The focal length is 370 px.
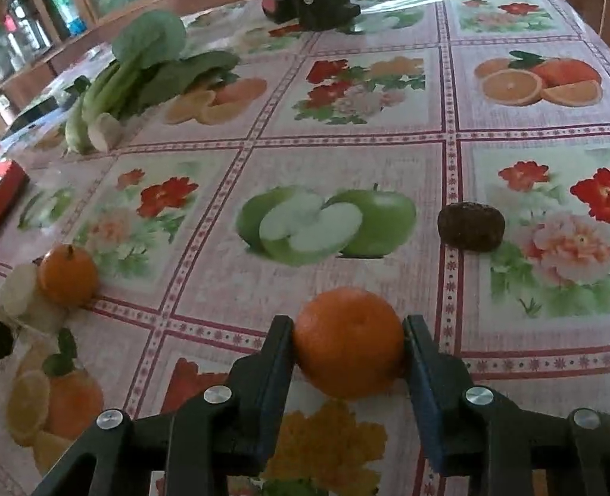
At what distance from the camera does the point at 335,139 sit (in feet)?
0.668

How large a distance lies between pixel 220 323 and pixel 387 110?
0.154 meters

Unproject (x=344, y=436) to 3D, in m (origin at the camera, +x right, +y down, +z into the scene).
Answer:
(0.012, 0.063, 0.111)

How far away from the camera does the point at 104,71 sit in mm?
304

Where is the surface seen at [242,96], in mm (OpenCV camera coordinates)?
(-50, -115, 263)

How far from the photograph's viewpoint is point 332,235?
0.163 m

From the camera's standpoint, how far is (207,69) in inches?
11.91

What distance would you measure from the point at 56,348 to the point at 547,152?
280mm

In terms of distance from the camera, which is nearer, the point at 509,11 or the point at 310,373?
the point at 310,373

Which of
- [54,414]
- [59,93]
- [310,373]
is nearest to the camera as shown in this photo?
[310,373]

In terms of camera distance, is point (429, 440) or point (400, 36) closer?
point (429, 440)

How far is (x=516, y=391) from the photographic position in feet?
0.322

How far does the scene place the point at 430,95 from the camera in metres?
0.204

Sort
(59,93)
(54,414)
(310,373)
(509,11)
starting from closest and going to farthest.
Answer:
1. (310,373)
2. (54,414)
3. (509,11)
4. (59,93)

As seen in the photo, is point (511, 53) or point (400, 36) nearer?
point (511, 53)

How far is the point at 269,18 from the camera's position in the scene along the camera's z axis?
37.8cm

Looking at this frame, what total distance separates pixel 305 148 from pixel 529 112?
0.432 ft

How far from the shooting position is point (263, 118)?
237 mm

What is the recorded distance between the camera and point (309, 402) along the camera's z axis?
0.122 metres

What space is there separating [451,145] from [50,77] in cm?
165.9

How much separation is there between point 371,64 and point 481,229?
0.183 m

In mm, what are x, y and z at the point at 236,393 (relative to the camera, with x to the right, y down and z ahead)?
(-17, 35, 82)

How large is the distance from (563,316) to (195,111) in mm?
274
